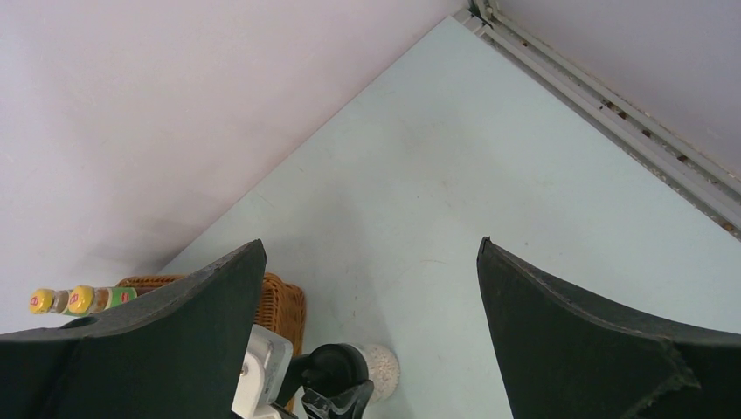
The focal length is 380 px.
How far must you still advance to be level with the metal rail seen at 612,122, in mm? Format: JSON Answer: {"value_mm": 274}
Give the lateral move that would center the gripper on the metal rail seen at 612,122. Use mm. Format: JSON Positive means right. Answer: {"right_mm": 283}
